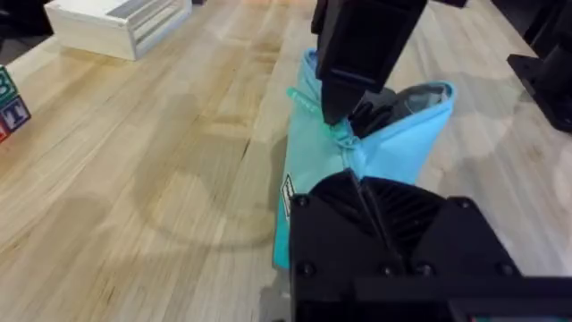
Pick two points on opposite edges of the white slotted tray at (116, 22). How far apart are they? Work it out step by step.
True size ≈ 16.7 cm
Opposite edges: (54, 30), (172, 30)
Size in the image = 172 − 54 = 118 px
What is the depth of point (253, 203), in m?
0.295
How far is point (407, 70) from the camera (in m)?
0.547
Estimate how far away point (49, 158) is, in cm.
30.5
